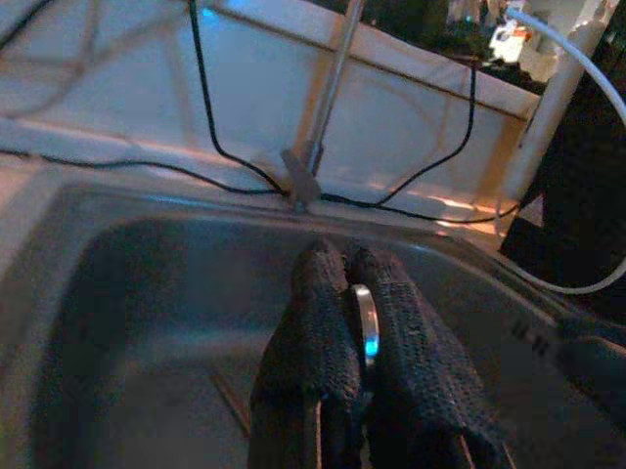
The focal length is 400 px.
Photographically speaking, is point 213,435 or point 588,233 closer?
point 213,435

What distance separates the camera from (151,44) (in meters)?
0.421

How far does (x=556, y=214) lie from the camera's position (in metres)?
0.533

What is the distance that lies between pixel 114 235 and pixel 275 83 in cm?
26.3

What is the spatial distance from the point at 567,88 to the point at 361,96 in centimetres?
27.2

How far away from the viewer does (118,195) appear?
410 mm

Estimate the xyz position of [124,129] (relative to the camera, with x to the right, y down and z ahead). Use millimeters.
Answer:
(-222, -125, 461)

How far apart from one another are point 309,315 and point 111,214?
14.39 inches

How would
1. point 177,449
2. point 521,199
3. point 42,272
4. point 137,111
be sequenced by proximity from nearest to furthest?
point 42,272, point 177,449, point 137,111, point 521,199

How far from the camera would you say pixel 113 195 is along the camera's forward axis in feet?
1.335

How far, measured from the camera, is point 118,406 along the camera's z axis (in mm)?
384

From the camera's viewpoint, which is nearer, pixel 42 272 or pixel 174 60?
pixel 42 272

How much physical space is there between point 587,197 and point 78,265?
0.562 meters

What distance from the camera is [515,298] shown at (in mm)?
488

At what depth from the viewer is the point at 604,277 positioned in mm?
473

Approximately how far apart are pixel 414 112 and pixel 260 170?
0.821 feet

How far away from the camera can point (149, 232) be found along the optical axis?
40.1cm

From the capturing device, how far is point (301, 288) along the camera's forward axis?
3.01 inches

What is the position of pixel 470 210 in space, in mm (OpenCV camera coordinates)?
(280, -46, 710)

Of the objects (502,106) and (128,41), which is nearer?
(128,41)

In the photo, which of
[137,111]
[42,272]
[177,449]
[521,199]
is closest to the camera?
[42,272]

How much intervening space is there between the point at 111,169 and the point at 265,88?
20.5cm

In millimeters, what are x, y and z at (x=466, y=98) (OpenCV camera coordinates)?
(226, -206, 589)
